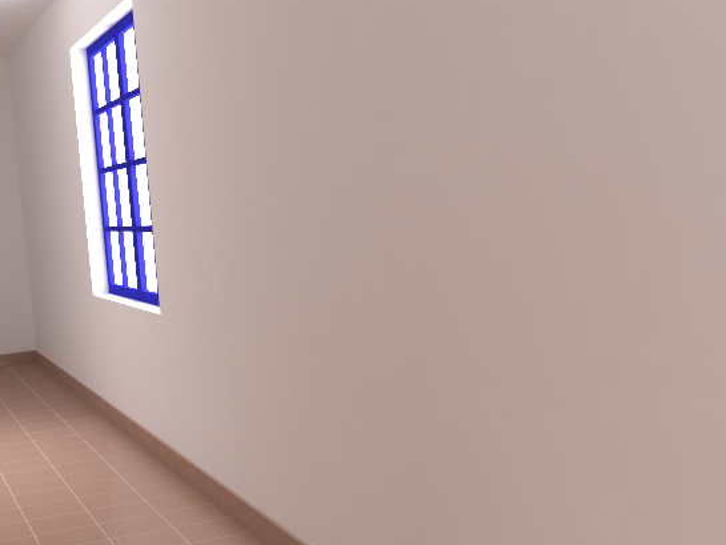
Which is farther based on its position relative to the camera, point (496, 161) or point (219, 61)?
point (219, 61)

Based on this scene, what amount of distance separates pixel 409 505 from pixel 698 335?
1.26m

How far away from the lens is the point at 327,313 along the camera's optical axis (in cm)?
334

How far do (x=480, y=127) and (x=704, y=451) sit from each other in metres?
0.85

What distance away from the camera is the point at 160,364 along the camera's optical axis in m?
5.40

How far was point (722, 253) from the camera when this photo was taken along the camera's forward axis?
5.84ft

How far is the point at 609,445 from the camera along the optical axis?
2110mm

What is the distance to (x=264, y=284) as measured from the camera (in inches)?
152

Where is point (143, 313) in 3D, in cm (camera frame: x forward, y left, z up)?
(563, 105, -20)

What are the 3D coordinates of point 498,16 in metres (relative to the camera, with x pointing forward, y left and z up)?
(2.31, -0.26, 0.50)

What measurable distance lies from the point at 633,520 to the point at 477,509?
59cm

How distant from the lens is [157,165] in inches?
199

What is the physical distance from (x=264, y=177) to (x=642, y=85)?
1978 mm

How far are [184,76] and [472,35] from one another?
2299 mm

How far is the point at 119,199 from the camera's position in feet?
21.2

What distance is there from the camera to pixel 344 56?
304cm

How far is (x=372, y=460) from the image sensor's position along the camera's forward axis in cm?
314

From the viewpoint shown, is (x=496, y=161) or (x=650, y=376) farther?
(x=496, y=161)

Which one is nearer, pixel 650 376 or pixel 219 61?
pixel 650 376

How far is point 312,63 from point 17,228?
6882 millimetres

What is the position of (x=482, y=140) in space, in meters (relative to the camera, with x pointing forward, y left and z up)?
(2.42, -0.24, 0.27)

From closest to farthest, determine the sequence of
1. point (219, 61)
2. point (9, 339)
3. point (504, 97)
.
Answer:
point (504, 97) → point (219, 61) → point (9, 339)

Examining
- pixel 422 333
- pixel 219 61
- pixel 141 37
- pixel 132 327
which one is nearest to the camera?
pixel 422 333
